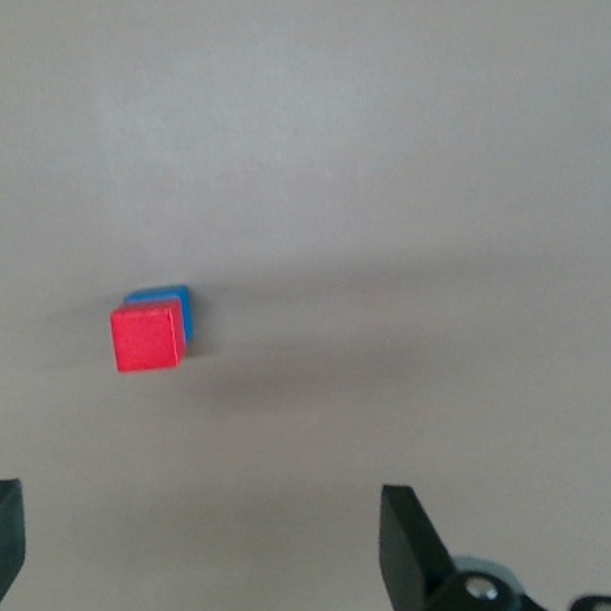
Input: Please estimate the fingertips' distance from the red block located at <146, 329>. Use inches.
Output: 12.5 inches
Input: Is the closest approach of the TCP's axis to the blue block located at <165, 292> within 1 inch?
Output: No
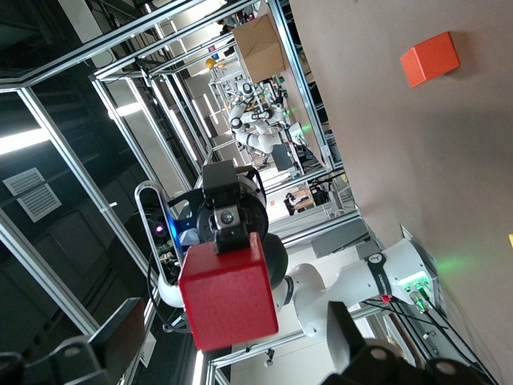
Input: Please estimate the fingertips' distance from the red block located at <434, 56>. Use inches.
Output: 17.0 inches
